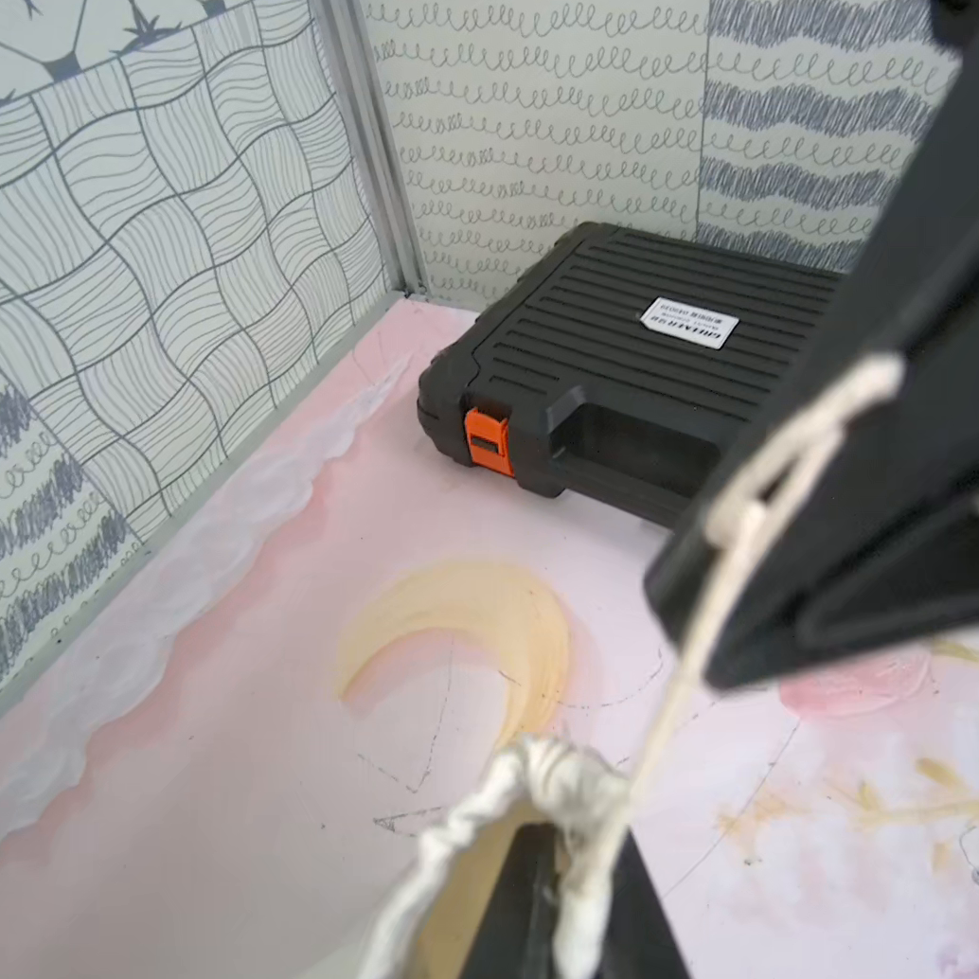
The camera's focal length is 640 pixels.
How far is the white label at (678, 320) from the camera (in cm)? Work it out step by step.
Real size ~ 7.0 cm
Opposite edges: (644, 311), (729, 334)
Size in pixels = sqrt((729 - 644)**2 + (334 - 311)**2) = 88 px
Depth = focal length * real size / size in pixels = 640 * 7.0 / 88 = 50.9 cm
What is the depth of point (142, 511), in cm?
51.3
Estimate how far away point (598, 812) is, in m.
0.076
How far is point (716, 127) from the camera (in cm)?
54.2
